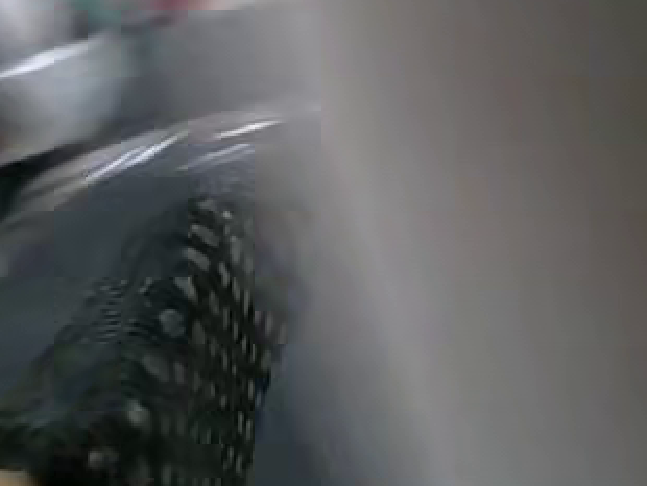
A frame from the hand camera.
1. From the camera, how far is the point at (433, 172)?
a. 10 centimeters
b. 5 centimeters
b.
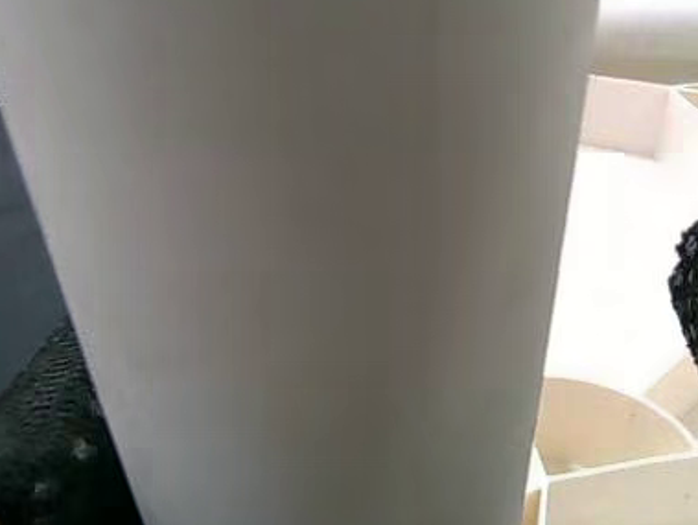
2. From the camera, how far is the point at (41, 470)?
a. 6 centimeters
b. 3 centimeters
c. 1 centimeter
a.
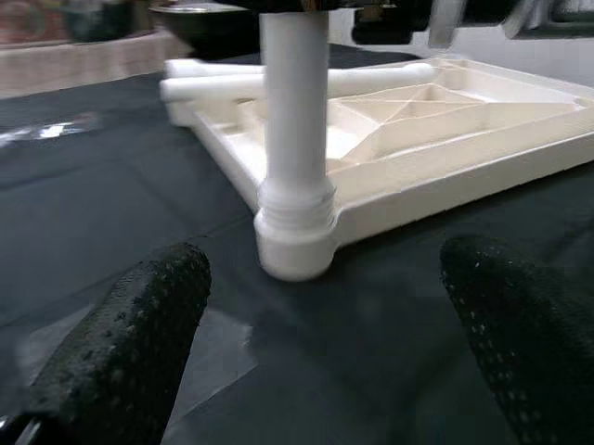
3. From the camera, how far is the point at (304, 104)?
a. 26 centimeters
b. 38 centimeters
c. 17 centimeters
c.
